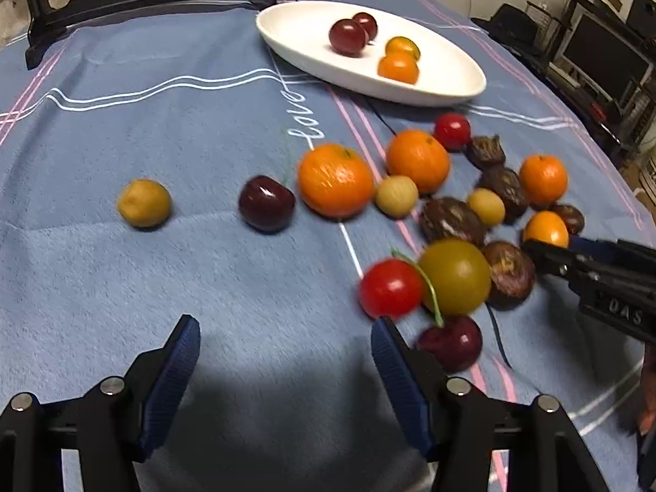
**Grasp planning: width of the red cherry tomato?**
2.9 cm

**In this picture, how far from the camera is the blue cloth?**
23.7 cm

